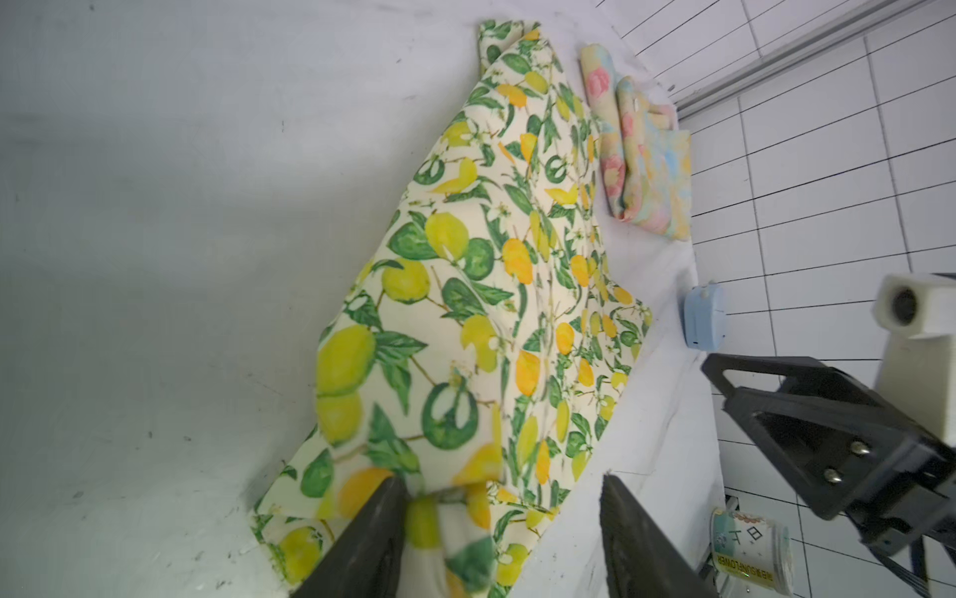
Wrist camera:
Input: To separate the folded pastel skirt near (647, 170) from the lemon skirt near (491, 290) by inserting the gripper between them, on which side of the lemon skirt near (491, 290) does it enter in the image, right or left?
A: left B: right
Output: B: right
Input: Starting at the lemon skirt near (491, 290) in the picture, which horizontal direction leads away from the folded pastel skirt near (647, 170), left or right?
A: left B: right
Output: A: left
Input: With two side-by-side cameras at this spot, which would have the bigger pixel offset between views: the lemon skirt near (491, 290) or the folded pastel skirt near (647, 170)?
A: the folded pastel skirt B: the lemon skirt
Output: B: the lemon skirt
